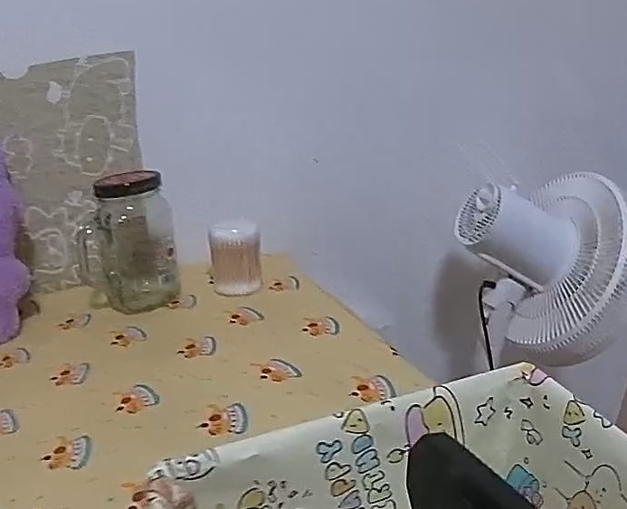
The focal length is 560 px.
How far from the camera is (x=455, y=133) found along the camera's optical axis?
0.822 m

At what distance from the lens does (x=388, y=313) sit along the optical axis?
2.853 ft

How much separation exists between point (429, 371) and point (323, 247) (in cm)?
32.5

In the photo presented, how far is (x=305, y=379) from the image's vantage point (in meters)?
0.442

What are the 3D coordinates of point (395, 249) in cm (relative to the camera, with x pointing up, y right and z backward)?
(0.8, 12.4, -83.8)

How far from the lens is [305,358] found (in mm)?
475

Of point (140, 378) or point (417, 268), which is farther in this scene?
point (417, 268)

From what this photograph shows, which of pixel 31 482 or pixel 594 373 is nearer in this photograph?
pixel 31 482

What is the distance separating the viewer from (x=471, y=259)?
0.907 m

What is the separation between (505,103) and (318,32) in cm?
33.6

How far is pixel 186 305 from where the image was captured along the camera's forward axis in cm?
59.1

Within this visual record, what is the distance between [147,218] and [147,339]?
12.6cm

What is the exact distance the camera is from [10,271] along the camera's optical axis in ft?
1.713

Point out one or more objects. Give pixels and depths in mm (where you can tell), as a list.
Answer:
- yellow cartoon-print box [356,461]: 232 mm
- glass jar [134,244]
- cotton swab tub [235,258]: 600 mm

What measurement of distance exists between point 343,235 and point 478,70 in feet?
1.108

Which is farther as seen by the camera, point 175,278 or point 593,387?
point 593,387

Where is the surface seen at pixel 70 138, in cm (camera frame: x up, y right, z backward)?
(14.6, -28.1, -60.6)

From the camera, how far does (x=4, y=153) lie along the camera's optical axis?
1.885 feet
